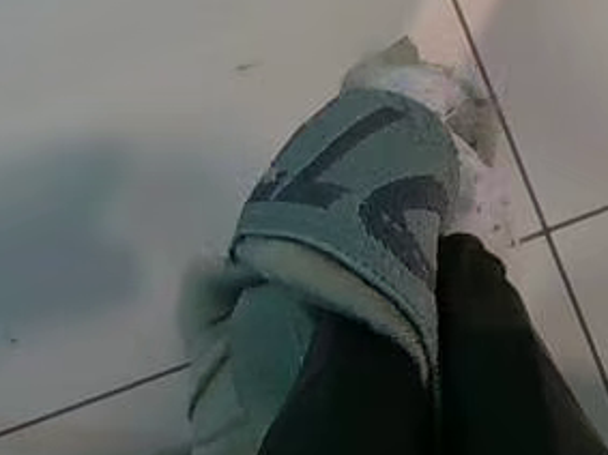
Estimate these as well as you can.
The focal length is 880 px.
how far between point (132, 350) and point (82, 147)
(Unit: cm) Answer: About 16.3 centimeters apart.
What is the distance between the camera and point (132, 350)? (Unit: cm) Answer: About 68.1 centimeters.
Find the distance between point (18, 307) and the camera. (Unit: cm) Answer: 68.9 centimeters.
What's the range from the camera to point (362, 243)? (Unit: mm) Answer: Around 80 millimeters.
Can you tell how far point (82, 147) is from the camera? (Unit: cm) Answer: I'd estimate 69.1 centimeters.
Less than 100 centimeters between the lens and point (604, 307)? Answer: Yes.
